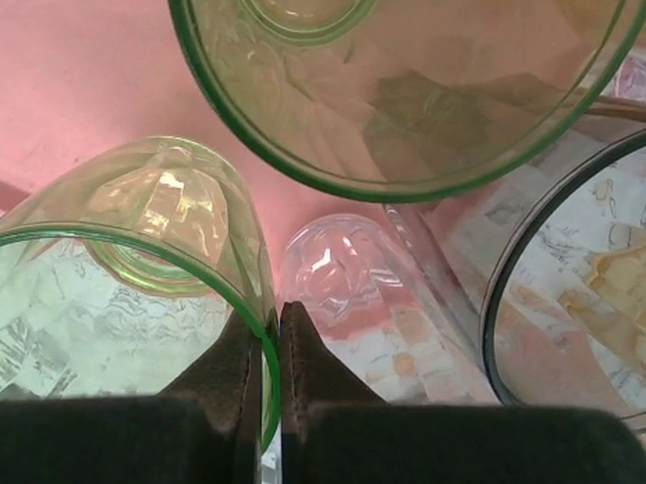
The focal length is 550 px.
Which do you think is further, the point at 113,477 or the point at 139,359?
the point at 139,359

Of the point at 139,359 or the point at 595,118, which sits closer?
the point at 595,118

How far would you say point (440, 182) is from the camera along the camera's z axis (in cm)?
10.8

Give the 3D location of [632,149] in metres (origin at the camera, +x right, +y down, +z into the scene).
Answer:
(0.060, -0.018, 0.111)

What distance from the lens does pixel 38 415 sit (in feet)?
0.111

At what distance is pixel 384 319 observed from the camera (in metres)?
0.294

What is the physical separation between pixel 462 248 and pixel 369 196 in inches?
1.70

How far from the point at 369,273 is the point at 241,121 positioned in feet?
0.632

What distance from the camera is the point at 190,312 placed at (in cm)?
18.2

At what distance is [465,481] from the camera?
0.108 feet

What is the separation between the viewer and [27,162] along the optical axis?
8.92 inches

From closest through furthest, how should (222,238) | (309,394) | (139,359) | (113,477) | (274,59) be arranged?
(113,477), (309,394), (222,238), (139,359), (274,59)

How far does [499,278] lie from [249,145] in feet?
0.193

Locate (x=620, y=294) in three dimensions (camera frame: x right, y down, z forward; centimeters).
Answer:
(7.8, 1.4, 14.9)

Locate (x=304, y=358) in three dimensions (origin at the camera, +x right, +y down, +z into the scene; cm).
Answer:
(-0.4, 2.1, 10.0)

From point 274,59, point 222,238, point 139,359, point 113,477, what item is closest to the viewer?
point 113,477

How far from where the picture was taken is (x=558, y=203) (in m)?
0.112

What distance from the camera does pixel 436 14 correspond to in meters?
0.229

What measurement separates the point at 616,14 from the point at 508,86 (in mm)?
23

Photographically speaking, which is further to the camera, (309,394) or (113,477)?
(309,394)

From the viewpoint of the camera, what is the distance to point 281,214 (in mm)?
259

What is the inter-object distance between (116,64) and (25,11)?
1.48 inches

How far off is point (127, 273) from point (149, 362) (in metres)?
0.034
